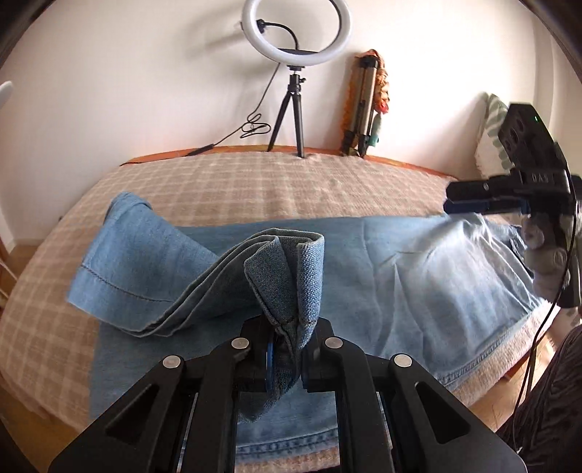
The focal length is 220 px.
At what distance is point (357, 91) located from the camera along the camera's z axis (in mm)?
483

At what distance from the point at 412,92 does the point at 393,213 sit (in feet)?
1.624

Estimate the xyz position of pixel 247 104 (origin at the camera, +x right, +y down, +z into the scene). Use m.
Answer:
(-0.110, -0.373, 0.525)

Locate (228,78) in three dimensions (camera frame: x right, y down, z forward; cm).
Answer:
(-15.9, -43.7, 46.7)

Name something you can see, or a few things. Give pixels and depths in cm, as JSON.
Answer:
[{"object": "beige checked bed blanket", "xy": [255, 186], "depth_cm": 37.8}, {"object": "light blue denim pants", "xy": [400, 277], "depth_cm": 22.5}]

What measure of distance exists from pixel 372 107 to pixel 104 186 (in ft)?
2.307

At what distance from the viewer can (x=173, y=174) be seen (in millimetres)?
417

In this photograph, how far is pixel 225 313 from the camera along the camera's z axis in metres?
0.140

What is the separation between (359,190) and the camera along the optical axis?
0.402 meters

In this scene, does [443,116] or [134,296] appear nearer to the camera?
[134,296]

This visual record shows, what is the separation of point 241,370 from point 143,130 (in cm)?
72.2

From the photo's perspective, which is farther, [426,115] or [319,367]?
[426,115]

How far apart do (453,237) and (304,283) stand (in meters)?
0.343

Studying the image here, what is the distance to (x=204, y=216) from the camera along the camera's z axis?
0.298 metres

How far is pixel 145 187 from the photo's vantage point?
370 millimetres

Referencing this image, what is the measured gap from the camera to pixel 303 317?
3.22 inches

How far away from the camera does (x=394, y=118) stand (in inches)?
22.29

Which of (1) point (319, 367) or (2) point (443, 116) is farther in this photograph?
(2) point (443, 116)
